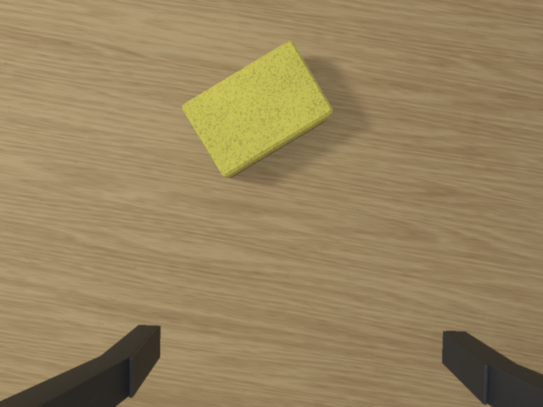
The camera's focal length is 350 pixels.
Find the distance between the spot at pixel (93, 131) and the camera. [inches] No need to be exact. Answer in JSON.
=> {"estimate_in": 10}
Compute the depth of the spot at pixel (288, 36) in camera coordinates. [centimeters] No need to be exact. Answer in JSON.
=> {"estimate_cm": 26}
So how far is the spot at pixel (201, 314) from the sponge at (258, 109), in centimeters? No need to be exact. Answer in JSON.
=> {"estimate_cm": 16}
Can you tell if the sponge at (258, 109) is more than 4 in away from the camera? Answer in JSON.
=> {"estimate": true}
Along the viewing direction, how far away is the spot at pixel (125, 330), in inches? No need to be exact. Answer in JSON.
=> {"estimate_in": 11}
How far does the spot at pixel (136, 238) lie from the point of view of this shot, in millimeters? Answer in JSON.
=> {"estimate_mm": 266}
